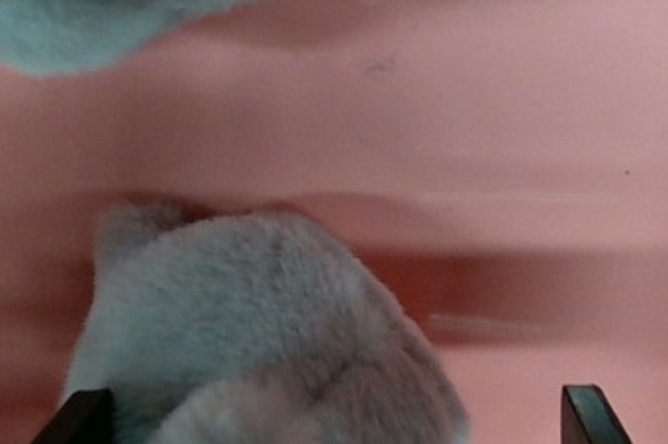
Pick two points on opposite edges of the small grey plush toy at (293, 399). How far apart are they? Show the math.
Real span ≈ 6.8 cm
Opposite edges: (116, 399), (457, 399)
Span in the image = 457 - 116 = 341 px
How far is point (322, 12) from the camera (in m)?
0.17
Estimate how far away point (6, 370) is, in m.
0.21
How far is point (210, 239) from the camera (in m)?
0.16
